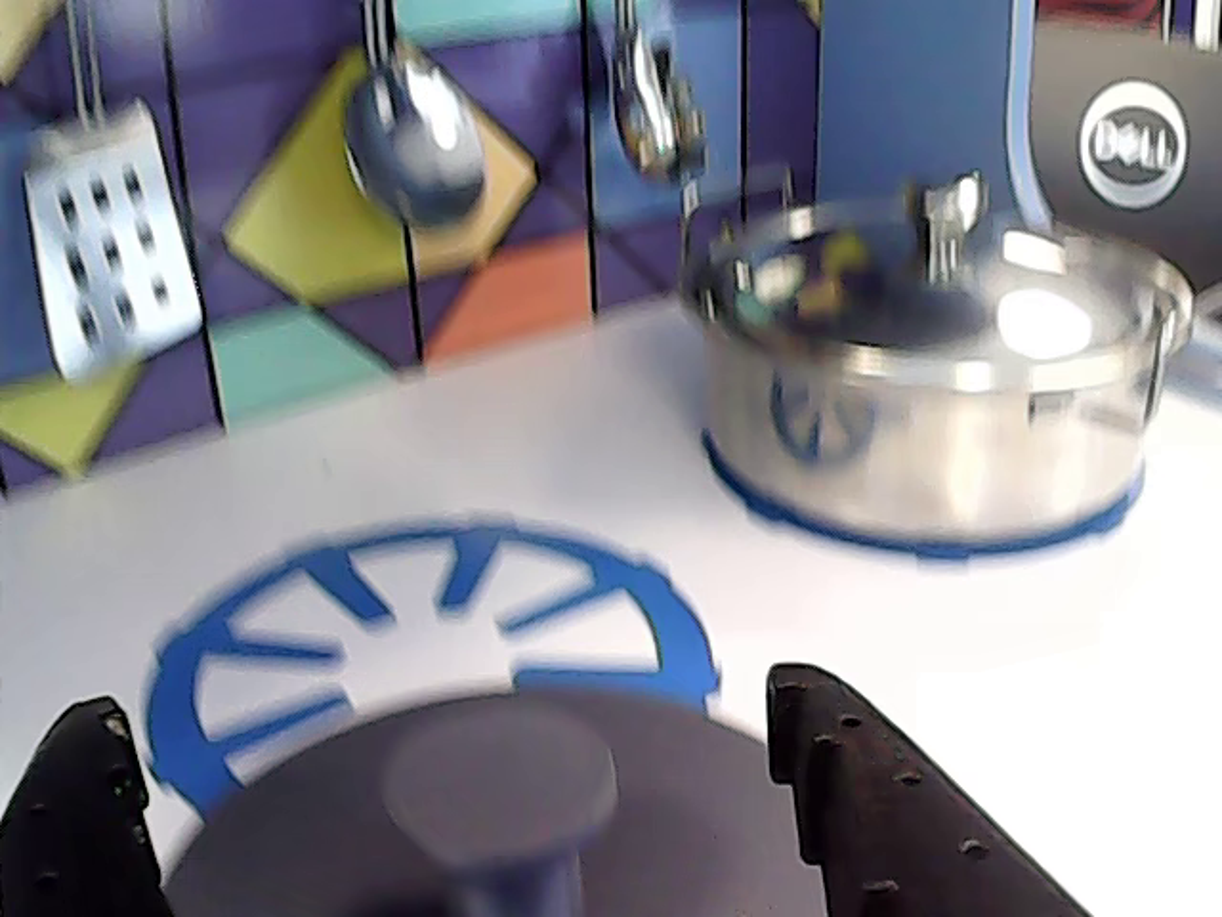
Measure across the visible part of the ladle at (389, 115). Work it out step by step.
Physical span: about 2.9 cm
Endpoints: (346, 120), (468, 108)
Apparent span = sqrt((468 - 346)^2 + (120 - 108)^2) = 123 px
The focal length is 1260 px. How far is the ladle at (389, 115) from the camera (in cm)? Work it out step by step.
Distance = focal length * physical span / apparent span = 1260 * 2.9 / 123 = 29.7 cm
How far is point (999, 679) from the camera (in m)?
0.208
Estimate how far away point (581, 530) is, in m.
0.259
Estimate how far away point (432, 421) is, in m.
0.311
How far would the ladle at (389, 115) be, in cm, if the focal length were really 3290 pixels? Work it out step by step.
Distance = focal length * physical span / apparent span = 3290 * 2.9 / 123 = 77.6 cm
